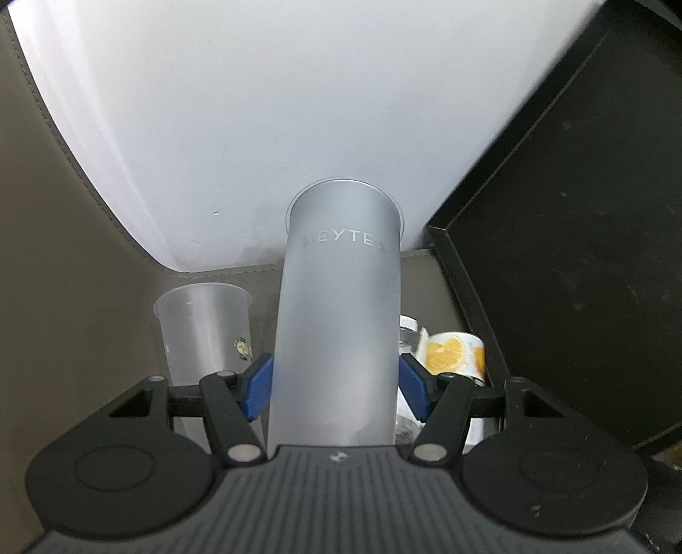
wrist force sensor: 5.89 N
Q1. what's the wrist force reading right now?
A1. 5.89 N

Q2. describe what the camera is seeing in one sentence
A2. A black gripper with blue pads is around a tall frosted cup, with another translucent cup and some small containers behind it, between a brown stitched surface and a black panel.

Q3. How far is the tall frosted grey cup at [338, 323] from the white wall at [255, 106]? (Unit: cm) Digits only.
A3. 19.1

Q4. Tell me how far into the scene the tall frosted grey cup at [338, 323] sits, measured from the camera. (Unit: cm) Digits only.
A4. 11.8

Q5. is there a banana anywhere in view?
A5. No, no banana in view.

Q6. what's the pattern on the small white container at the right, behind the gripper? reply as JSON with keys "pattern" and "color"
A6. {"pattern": "citrus fruit", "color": "yellow-orange"}

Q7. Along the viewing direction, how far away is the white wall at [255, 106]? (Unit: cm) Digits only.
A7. 21.3

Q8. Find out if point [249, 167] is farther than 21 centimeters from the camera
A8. Yep

